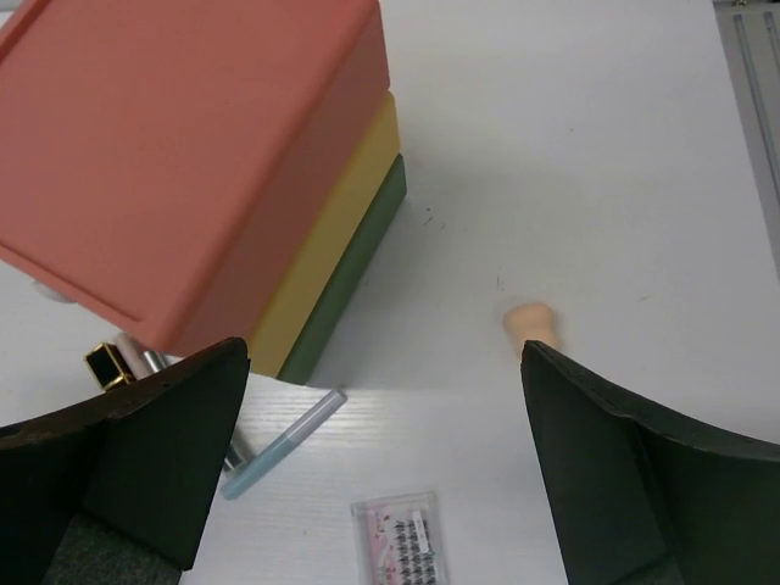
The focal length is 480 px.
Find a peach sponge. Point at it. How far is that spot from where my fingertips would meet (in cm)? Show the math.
Where the fingertips would meet: pixel (381, 350), depth: about 14.9 cm
Peach sponge: pixel (535, 324), depth: about 37.4 cm
Forward = object depth - fingertip depth = 37.4 - 14.9 = 22.5 cm
Right of the fingertips: about 11.1 cm
Down from the fingertips: about 0.9 cm
Distance = sqrt(forward^2 + right^2 + down^2) = sqrt(22.5^2 + 11.1^2 + 0.9^2) = 25.1 cm
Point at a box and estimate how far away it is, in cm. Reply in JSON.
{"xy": [268, 183], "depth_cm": 21.6}
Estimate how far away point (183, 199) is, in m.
0.217
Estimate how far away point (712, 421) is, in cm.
37.3
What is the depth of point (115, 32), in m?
0.246
